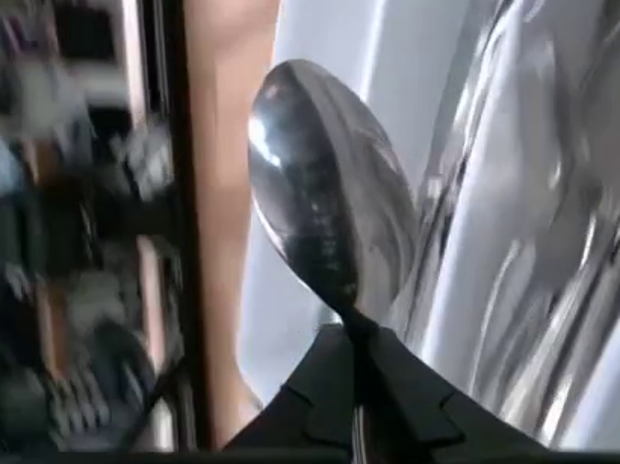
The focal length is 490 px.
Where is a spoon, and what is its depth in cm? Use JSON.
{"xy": [330, 189], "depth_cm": 9.9}
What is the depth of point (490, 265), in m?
0.173
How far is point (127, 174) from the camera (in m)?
0.442
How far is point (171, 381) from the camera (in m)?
0.451
